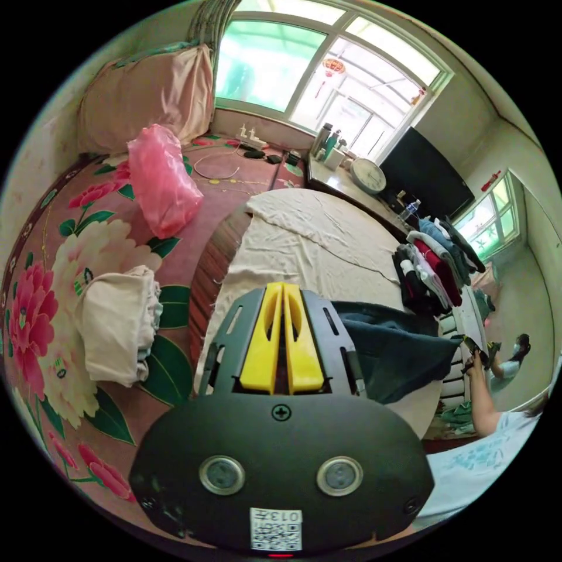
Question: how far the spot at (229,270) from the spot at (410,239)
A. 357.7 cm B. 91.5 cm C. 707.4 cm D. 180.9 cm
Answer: B. 91.5 cm

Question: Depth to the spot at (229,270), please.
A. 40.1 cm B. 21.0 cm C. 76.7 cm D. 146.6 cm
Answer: A. 40.1 cm

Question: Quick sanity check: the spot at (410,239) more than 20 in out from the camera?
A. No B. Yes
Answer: B. Yes

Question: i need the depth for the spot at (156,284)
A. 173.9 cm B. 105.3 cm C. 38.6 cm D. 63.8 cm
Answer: C. 38.6 cm

